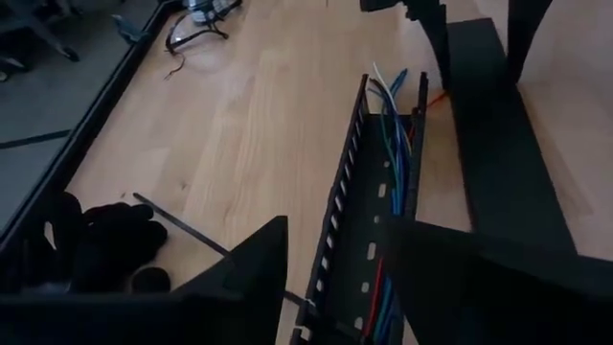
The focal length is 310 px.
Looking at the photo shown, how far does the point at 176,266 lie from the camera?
0.248 metres

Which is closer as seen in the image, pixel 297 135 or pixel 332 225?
pixel 332 225

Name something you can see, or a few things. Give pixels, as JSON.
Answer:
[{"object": "cables", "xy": [392, 125]}]

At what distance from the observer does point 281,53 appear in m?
0.391

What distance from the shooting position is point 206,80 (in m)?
0.400

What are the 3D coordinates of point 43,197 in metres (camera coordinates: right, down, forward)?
(-0.282, 0.024, 0.326)

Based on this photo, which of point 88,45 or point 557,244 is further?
point 88,45

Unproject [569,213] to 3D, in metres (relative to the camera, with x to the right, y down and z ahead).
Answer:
(0.164, 0.024, 0.193)

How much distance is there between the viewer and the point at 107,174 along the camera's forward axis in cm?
34.1

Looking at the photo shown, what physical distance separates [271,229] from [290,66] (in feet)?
1.029

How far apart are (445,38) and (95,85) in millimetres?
2745

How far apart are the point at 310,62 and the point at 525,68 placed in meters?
0.213

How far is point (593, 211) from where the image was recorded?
19.0 centimetres

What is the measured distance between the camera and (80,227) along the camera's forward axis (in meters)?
0.228

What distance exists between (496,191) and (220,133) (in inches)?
10.13

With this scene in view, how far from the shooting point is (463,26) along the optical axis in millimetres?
320

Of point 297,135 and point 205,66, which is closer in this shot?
point 297,135

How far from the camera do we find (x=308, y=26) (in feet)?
1.350
